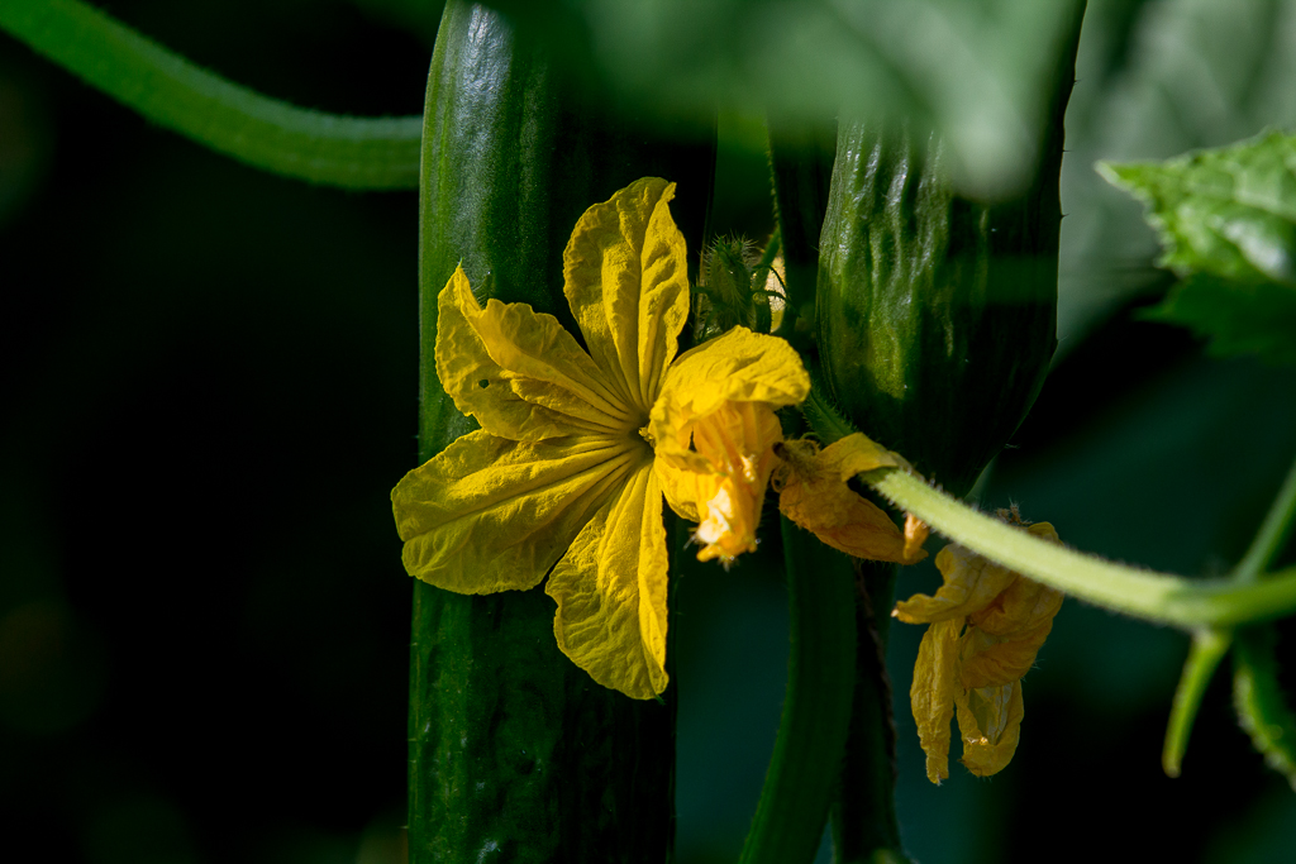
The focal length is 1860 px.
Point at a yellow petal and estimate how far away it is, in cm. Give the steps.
Location: (505, 505)
Edges: (405, 544), (651, 453)
Size in pixels = sqrt((651 - 405)^2 + (544 - 453)^2) = 262 px
Real size ≈ 4.4 cm
Depth = focal length * real size / size in pixels = 1860 * 4.4 / 262 = 31.2 cm
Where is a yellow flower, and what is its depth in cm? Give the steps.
Location: (598, 439)
Edges: (558, 645), (671, 186)
Size in pixels = sqrt((671 - 558)^2 + (645 - 186)^2) = 473 px
Real size ≈ 7.8 cm
Depth = focal length * real size / size in pixels = 1860 * 7.8 / 473 = 30.7 cm
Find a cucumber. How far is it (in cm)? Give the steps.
Location: (939, 295)
Edges: (928, 475), (1076, 4)
Size in pixels = sqrt((1076 - 928)^2 + (475 - 4)^2) = 494 px
Real size ≈ 7.9 cm
Depth = focal length * real size / size in pixels = 1860 * 7.9 / 494 = 29.7 cm
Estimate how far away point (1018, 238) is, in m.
0.30
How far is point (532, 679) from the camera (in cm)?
34.0
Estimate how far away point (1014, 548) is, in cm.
25.9
